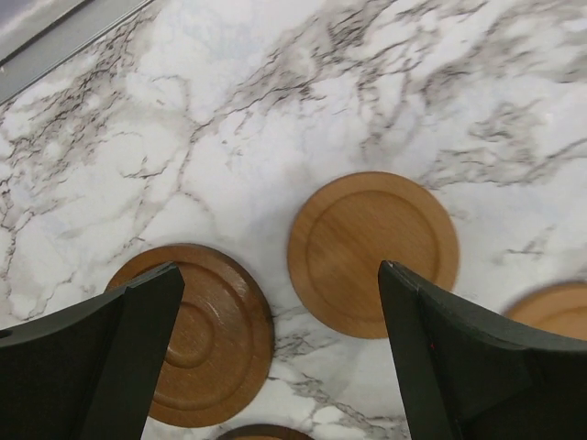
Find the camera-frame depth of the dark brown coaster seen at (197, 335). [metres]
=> Around 0.214 m.
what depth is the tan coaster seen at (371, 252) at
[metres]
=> Around 0.191 m.
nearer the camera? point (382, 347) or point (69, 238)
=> Point (382, 347).
